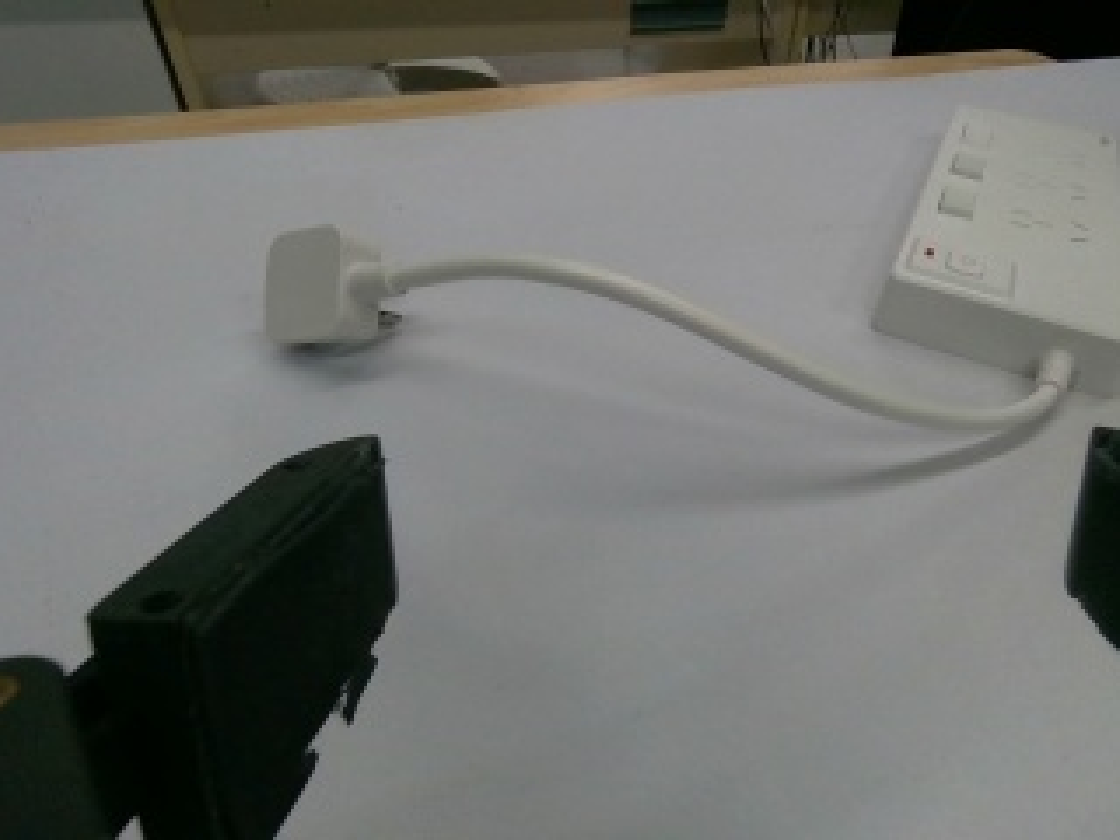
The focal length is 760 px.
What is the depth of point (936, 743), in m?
0.168
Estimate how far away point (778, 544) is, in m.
0.208
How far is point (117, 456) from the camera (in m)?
0.214
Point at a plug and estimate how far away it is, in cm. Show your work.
Pixel: (323, 271)
Endpoints: (329, 225), (329, 341)
Size in the image = 341 − 225 = 116 px
Actual size ≈ 3.7 cm
Depth = focal length × actual size / size in the image = 760 × 3.7 / 116 = 24.2 cm
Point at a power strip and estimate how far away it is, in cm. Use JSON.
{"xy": [1009, 288], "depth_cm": 27.1}
